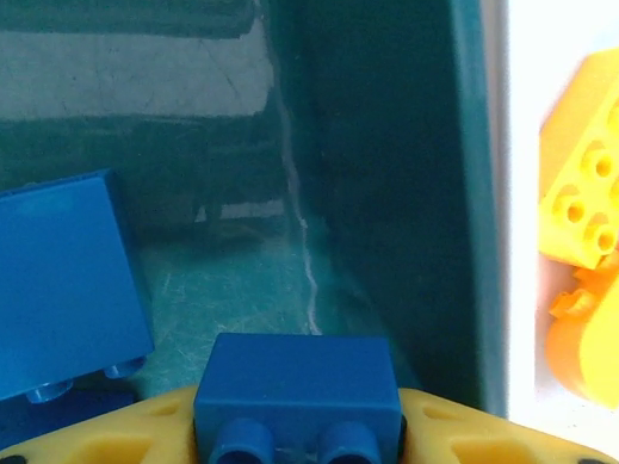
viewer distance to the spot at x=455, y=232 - 0.083 meters.
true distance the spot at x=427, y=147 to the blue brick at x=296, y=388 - 0.047 meters.
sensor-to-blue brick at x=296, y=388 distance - 0.072 meters.
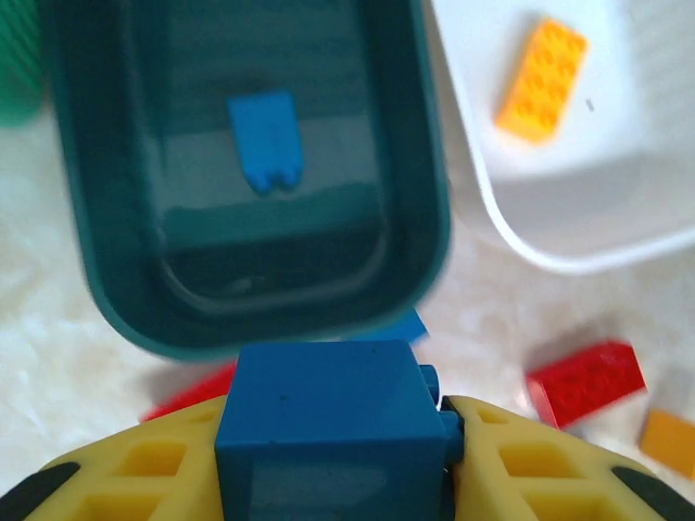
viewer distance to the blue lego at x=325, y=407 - 0.073 meters.
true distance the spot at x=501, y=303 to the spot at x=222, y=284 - 0.173 meters.
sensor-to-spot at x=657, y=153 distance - 0.270 meters.
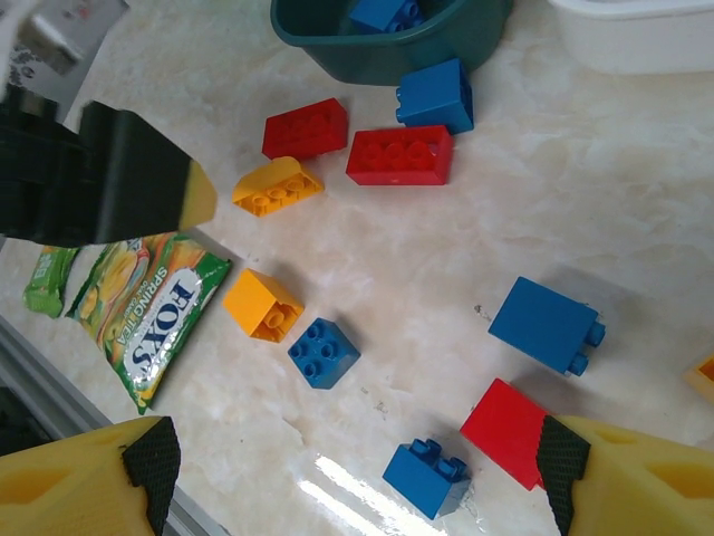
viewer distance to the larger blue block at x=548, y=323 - 0.199 meters.
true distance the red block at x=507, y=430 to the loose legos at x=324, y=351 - 0.115 meters.
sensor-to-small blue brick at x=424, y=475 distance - 0.207 meters.
